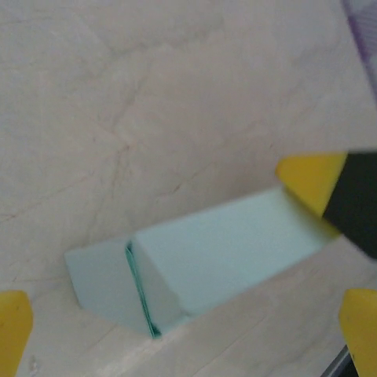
1. Do I correct left or right to get aligned with the paper box at (218,251)?
right
2. The paper box at (218,251): how far in front of the fingers, along the direction the hand points? A rough figure will do.
4cm
